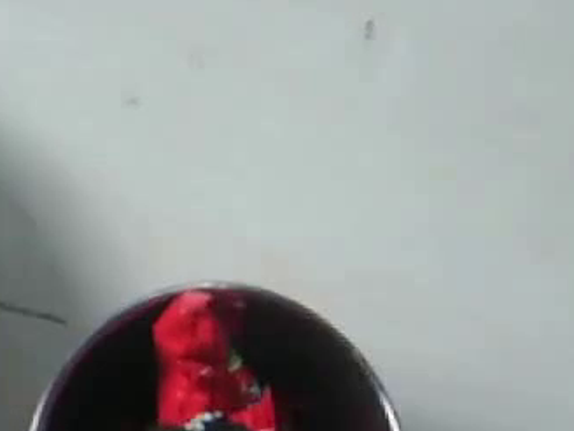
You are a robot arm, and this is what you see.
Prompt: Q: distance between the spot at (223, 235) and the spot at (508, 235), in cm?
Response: 8.4 centimetres.

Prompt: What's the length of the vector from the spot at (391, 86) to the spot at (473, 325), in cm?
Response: 8.1 centimetres.

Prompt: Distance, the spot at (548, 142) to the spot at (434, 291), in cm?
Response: 6.4 centimetres.

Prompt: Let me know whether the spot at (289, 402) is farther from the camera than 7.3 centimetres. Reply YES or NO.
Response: YES.

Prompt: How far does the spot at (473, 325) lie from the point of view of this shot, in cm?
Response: 24.9 centimetres.

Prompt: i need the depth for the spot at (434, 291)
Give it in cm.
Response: 25.1 centimetres.

